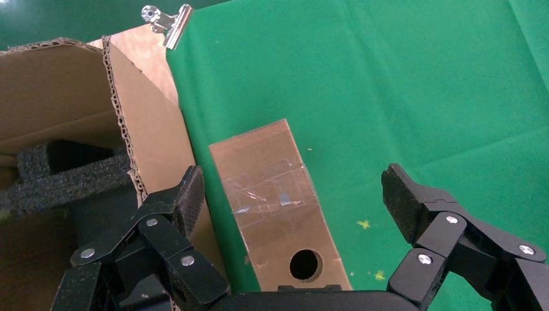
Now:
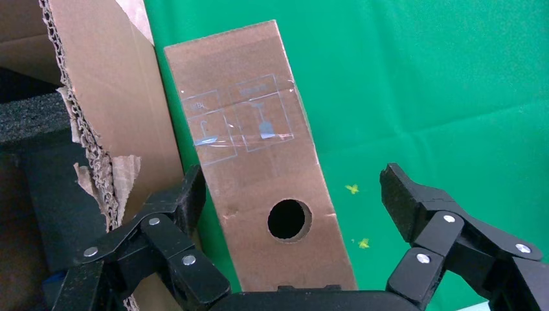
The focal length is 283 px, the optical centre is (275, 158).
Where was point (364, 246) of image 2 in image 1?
[379, 278]
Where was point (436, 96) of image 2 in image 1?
[435, 133]
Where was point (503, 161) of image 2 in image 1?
[508, 189]
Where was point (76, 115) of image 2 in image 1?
[138, 191]
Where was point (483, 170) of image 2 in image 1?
[489, 199]
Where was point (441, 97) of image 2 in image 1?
[440, 134]
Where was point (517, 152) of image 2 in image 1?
[521, 180]
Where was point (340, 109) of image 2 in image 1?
[347, 151]
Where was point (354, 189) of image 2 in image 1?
[365, 224]
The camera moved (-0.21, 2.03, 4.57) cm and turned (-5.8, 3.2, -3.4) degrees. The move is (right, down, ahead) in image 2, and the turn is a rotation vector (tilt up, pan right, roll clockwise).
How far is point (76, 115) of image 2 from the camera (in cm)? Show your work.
In image 1: (138, 191)
Lens distortion: small
With the camera's turn undone = (138, 191) rotated by (5.8, -3.2, 3.4) degrees = (118, 154)
Parallax in x = 118 - 76 = 42 px
Pixels from centre = 118 - 275 = -157 px
Depth = (focal length * move right - pixels from centre * move ahead) / parallax = (283 * (-0.21) - (-157) * 4.57) / 42 = (-59.43 - (-717.49)) / 42 = 658.06 / 42 = 15.7 cm
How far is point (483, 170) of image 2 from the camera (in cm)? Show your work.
In image 1: (489, 199)
Lens distortion: small
With the camera's turn undone = (489, 199) rotated by (5.8, -3.2, 3.4) degrees = (461, 181)
Parallax in x = 461 - 483 = -22 px
Pixels from centre = 461 - 275 = 186 px
Depth = (focal length * move right - pixels from centre * move ahead) / parallax = (283 * (-0.21) - 186 * 4.57) / (-22) = (-59.43 - 850.02) / (-22) = -909.45 / (-22) = 41.3 cm
